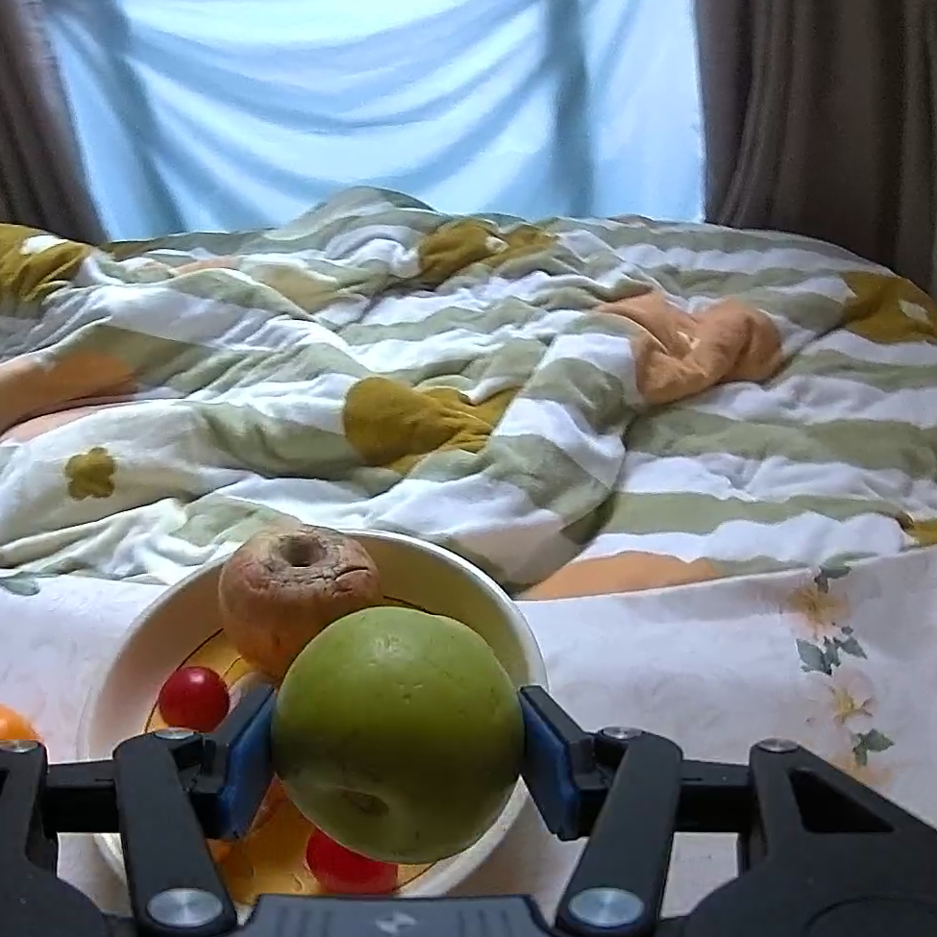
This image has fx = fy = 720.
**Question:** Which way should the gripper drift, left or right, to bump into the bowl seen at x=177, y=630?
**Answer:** left

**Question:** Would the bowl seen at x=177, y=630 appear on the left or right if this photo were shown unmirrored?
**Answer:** left

